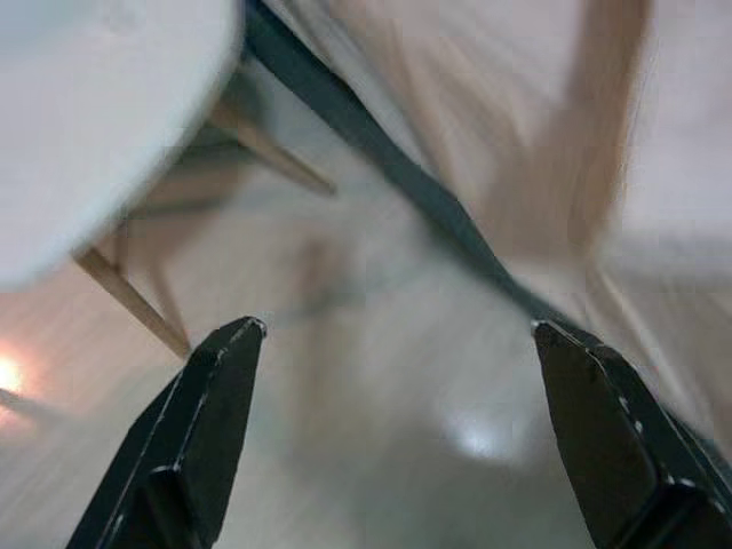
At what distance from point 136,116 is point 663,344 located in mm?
491

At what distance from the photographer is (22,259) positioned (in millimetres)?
370

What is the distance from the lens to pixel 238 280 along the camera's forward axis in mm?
780

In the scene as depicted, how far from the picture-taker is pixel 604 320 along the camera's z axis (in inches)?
17.61

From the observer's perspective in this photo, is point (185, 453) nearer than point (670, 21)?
Yes

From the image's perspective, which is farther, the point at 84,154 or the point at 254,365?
the point at 84,154

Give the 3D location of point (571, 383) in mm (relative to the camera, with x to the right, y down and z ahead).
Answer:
(40, 22, 93)

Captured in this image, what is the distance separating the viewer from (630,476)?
0.07m

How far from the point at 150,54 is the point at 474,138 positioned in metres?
0.29

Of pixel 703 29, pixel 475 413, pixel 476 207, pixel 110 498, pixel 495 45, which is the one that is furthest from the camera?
pixel 475 413

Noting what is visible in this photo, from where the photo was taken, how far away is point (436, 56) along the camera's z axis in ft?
1.17

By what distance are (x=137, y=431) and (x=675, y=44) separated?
0.757 feet

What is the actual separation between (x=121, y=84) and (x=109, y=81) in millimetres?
14

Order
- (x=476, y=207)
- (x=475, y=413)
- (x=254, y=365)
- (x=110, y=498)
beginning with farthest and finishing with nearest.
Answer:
1. (x=475, y=413)
2. (x=476, y=207)
3. (x=254, y=365)
4. (x=110, y=498)

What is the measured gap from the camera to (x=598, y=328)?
46.6 cm

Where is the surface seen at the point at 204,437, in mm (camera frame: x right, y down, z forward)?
(-27, 26, 75)

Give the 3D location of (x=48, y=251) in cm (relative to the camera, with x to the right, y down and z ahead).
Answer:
(-25.7, -1.8, 37.0)

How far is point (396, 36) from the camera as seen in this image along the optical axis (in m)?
0.38

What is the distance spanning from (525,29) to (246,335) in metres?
0.30

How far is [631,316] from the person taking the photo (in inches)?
16.04

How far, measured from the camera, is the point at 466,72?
1.120 feet

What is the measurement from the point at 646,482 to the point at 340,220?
0.73 meters
